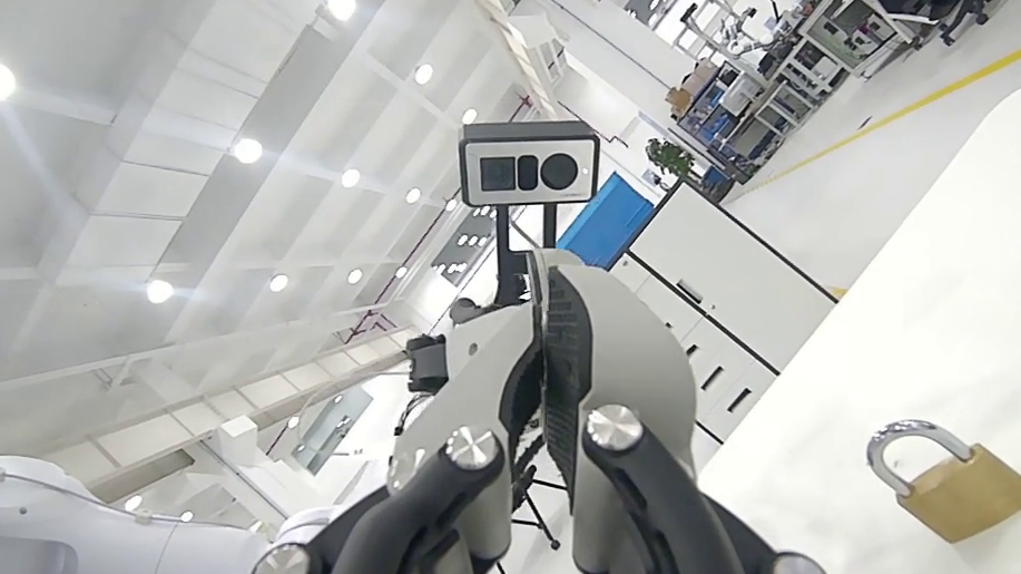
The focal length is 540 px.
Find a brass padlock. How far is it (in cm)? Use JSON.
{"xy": [958, 477], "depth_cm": 22.1}
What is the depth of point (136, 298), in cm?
371.9
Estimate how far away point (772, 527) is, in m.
0.37
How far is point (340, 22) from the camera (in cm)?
366.7
